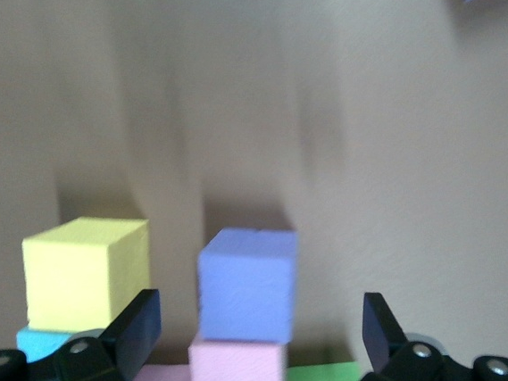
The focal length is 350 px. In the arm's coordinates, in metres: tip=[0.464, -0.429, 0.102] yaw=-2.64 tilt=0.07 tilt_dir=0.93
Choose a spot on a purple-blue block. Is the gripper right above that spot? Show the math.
Purple-blue block: pixel (246, 265)
Spot straight below the gripper: (272, 270)
Gap right in the picture ≈ -0.016 m
Gap up in the picture ≈ 0.003 m
Picture right, in the arm's axes = (cos(yaw), sin(yaw)) = (cos(-2.64), sin(-2.64)) = (-0.877, -0.481)
Picture up, in the arm's axes = (-sin(yaw), cos(yaw)) = (0.481, -0.877)
Move = gap right * picture right + gap up * picture up = -0.016 * (-0.877, -0.481) + 0.003 * (0.481, -0.877) = (0.015, 0.005) m
New position = tip + move = (0.464, -0.429) + (0.015, 0.005) = (0.479, -0.424) m
Distance to move = sqrt(0.015^2 + 0.005^2) = 0.016 m
Lined up (within 0.02 m)? 0.016 < 0.02, so yes
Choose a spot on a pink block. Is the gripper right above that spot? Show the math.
Pink block: pixel (232, 365)
Spot straight below the gripper: (272, 270)
Gap right in the picture ≈ -0.027 m
Gap up in the picture ≈ -0.062 m
Picture right, in the arm's axes = (cos(yaw), sin(yaw)) = (cos(-2.64), sin(-2.64)) = (-0.877, -0.481)
Picture up, in the arm's axes = (-sin(yaw), cos(yaw)) = (0.481, -0.877)
Move = gap right * picture right + gap up * picture up = -0.027 * (-0.877, -0.481) + (-0.062) * (0.481, -0.877) = (-0.006, 0.067) m
New position = tip + move = (0.464, -0.429) + (-0.006, 0.067) = (0.458, -0.362) m
Distance to move = sqrt((-0.006)^2 + 0.067^2) = 0.067 m
Lined up (within 0.02 m)? 0.067 >= 0.02, so no
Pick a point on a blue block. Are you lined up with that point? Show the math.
Blue block: pixel (37, 344)
Spot straight below the gripper: (272, 270)
Gap right in the picture ≈ -0.155 m
Gap up in the picture ≈ -0.050 m
Picture right, in the arm's axes = (cos(yaw), sin(yaw)) = (cos(-2.64), sin(-2.64)) = (-0.877, -0.481)
Picture up, in the arm's axes = (-sin(yaw), cos(yaw)) = (0.481, -0.877)
Move = gap right * picture right + gap up * picture up = -0.155 * (-0.877, -0.481) + (-0.050) * (0.481, -0.877) = (0.112, 0.118) m
New position = tip + move = (0.464, -0.429) + (0.112, 0.118) = (0.576, -0.311) m
Distance to move = sqrt(0.112^2 + 0.118^2) = 0.163 m
Lined up (within 0.02 m)? 0.163 >= 0.02, so no
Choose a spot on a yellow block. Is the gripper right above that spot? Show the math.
Yellow block: pixel (86, 265)
Spot straight below the gripper: (272, 270)
Gap right in the picture ≈ -0.122 m
Gap up in the picture ≈ 0.002 m
Picture right, in the arm's axes = (cos(yaw), sin(yaw)) = (cos(-2.64), sin(-2.64)) = (-0.877, -0.481)
Picture up, in the arm's axes = (-sin(yaw), cos(yaw)) = (0.481, -0.877)
Move = gap right * picture right + gap up * picture up = -0.122 * (-0.877, -0.481) + 0.002 * (0.481, -0.877) = (0.108, 0.057) m
New position = tip + move = (0.464, -0.429) + (0.108, 0.057) = (0.572, -0.372) m
Distance to move = sqrt(0.108^2 + 0.057^2) = 0.122 m
Lined up (within 0.02 m)? 0.122 >= 0.02, so no
